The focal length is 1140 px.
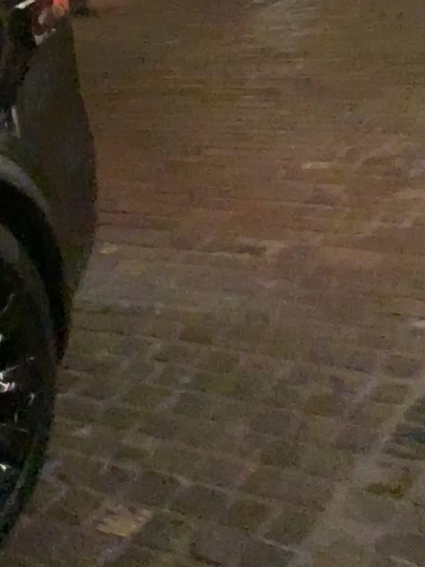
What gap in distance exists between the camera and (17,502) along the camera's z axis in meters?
2.33

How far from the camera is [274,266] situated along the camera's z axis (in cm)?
353

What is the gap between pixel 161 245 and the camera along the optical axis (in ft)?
12.4

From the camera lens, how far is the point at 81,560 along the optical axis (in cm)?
223

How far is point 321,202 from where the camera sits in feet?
13.2

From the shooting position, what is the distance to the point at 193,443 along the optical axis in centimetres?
260

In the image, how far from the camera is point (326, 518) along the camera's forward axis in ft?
7.57

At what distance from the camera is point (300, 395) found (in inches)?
109
